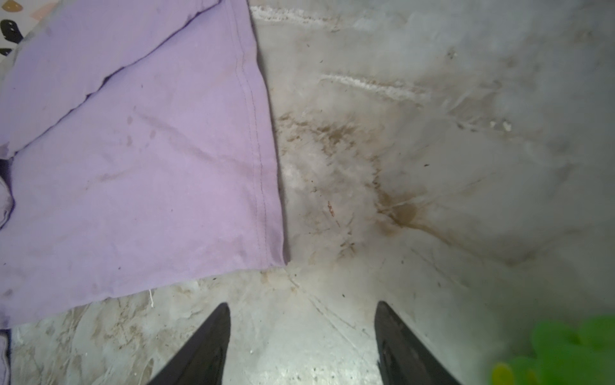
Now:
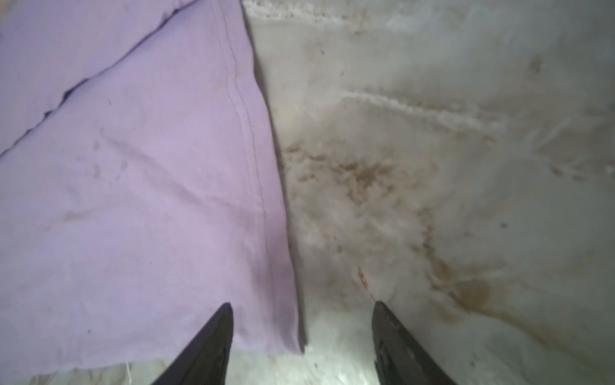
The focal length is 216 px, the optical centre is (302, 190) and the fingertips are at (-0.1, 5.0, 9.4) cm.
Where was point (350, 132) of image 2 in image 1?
[326, 104]
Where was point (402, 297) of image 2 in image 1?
[357, 220]
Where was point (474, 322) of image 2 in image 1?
[404, 233]
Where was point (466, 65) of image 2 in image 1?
[406, 54]
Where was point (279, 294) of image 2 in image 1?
[270, 224]
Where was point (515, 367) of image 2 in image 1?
[429, 261]
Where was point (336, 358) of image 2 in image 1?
[310, 268]
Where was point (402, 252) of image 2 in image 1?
[358, 188]
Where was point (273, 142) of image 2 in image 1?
[270, 113]
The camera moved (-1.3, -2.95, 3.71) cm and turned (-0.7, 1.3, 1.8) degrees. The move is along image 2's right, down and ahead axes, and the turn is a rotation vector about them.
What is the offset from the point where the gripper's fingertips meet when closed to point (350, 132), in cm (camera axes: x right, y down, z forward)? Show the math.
Match in image 1: (326, 104)
Lens distortion: small, but non-square pixels can throw off triangulation
Depth by eye ~ 10.7 cm
Right of the camera ~ 2.4 cm
Down from the camera ~ -2.7 cm
From the fingertips = (right, down, depth) - fingertips = (2.4, -2.7, 10.7) - (-0.1, 5.0, 9.4) = (2.5, -7.7, 1.3) cm
Between the fingers? no
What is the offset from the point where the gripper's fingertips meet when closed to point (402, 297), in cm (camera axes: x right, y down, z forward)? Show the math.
Match in image 1: (357, 220)
Lens distortion: small
With the camera's turn undone = (357, 220) rotated by (0.7, -1.3, -1.8) degrees = (353, 216)
Shift in y = 216 - 297 = -81 px
Pixels from centre = 216 - 190 = 26 px
Depth = (focal length * move down - pixels from centre * move ahead) / shift = (216 * (-2.95) - 26 * 3.71) / (-81) = (-637.2 - 96.46) / (-81) = -733.66 / (-81) = 9.1 cm
Right of the camera ~ 4.2 cm
Down from the camera ~ 4.2 cm
From the fingertips = (right, down, depth) - fingertips = (4.2, 4.2, 9.1) - (-0.1, 5.0, 9.4) = (4.3, -0.8, -0.3) cm
Between the fingers? maybe
